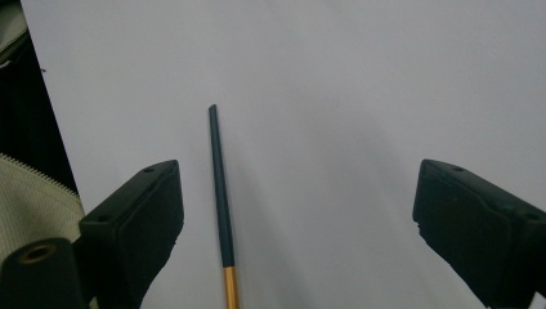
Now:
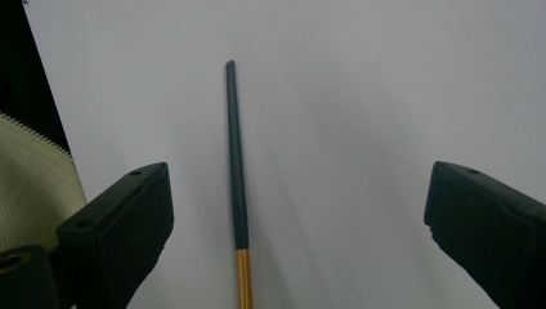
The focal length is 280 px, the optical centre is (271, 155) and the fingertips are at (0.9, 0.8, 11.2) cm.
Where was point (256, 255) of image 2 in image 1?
[242, 271]
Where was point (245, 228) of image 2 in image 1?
[230, 248]
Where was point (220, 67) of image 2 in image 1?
[204, 111]
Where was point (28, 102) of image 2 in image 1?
[42, 151]
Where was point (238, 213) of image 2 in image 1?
[224, 233]
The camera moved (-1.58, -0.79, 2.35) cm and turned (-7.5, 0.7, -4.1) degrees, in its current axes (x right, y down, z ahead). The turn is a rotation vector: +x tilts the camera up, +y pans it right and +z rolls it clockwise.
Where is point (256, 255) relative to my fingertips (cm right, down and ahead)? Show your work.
In image 1: (242, 271)
Lens distortion: small
Corrected for the turn = (242, 271) rotated by (7.5, -0.7, 4.1) degrees = (233, 228)
Parallax in y = 228 − 255 = -27 px
Pixels from centre = 228 − 155 = 73 px
Depth = (focal length × move down − pixels from centre × move ahead) / parallax = (280 × (-0.79) − 73 × 2.35) / (-27) = (-221.2 − 171.55) / (-27) = -392.75 / (-27) = 14.5 cm
Right of the camera = (x − centre x) × depth / focal length = (256 − 271) × 14.5 / 280 = -0.8 cm
Down from the camera = (y − centre y) × depth / focal length = (255 − 155) × 14.5 / 280 = 5.2 cm
From the fingertips = (right, down, depth) − fingertips = (-0.8, 5.2, 14.5) − (0.9, 0.8, 11.2) = (-1.7, 4.4, 3.3) cm
Between the fingers? no
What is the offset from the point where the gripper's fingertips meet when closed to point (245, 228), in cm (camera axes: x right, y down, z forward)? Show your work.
In image 1: (230, 248)
Lens distortion: small
Corrected for the turn = (230, 248) rotated by (7.5, -0.7, 4.1) degrees = (223, 206)
Parallax in x = 223 − 245 = -22 px
Pixels from centre = 223 − 271 = -48 px
Depth = (focal length × move right − pixels from centre × move ahead) / parallax = (280 × (-1.58) − (-48) × 2.35) / (-22) = (-442.4 − (-112.8)) / (-22) = -329.6 / (-22) = 15.0 cm
Right of the camera = (x − centre x) × depth / focal length = (245 − 271) × 15.0 / 280 = -1.4 cm
Down from the camera = (y − centre y) × depth / focal length = (228 − 155) × 15.0 / 280 = 3.9 cm
From the fingertips = (right, down, depth) − fingertips = (-1.4, 3.9, 15.0) − (0.9, 0.8, 11.2) = (-2.3, 3.1, 3.8) cm
Between the fingers? no
